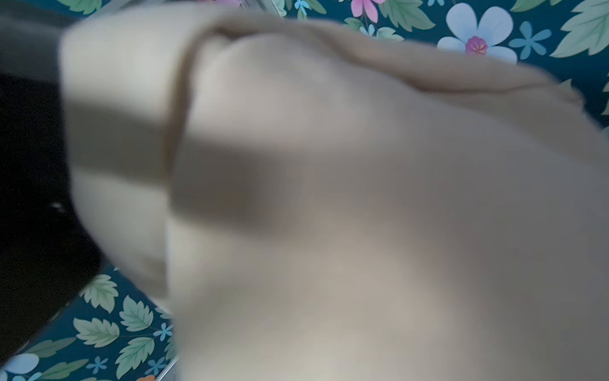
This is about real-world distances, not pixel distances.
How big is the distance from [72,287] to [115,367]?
0.609m

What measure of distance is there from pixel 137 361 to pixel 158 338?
0.158 feet

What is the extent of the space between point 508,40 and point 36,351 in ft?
2.456

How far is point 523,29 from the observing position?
0.246m

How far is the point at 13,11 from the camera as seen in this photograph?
6.3 cm

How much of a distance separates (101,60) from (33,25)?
12mm

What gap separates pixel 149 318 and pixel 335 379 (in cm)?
61.8

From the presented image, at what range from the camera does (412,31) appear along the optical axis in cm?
33.7

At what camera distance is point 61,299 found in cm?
8.7

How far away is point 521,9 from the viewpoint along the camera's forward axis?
0.237 meters

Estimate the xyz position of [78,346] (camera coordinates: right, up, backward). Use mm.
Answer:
(-368, -244, -525)

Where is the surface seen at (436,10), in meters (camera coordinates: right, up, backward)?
(0.141, 0.179, -0.298)

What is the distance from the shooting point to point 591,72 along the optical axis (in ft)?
0.734

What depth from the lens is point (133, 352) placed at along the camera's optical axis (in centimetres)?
56.9

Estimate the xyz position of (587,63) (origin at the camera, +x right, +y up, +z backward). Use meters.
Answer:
(0.246, 0.105, -0.222)

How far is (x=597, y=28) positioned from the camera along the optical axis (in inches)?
8.00

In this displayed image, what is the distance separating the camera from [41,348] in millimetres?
501
